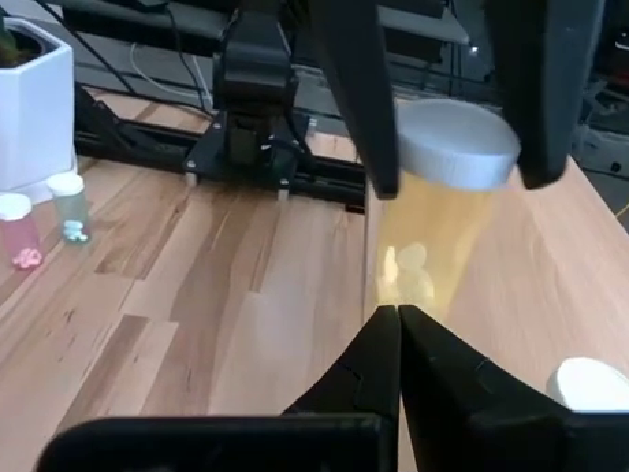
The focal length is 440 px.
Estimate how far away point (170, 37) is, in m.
0.764
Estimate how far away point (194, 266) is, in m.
0.408
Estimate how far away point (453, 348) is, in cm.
7.9
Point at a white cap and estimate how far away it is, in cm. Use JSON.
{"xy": [588, 385], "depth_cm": 12.2}
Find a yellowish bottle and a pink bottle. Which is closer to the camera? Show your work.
Yellowish bottle: pixel (476, 166), depth ~ 10.2 cm
Pink bottle: pixel (11, 207), depth ~ 33.6 cm
Compare the depths: 10.2 < 33.6
Closer: yellowish bottle
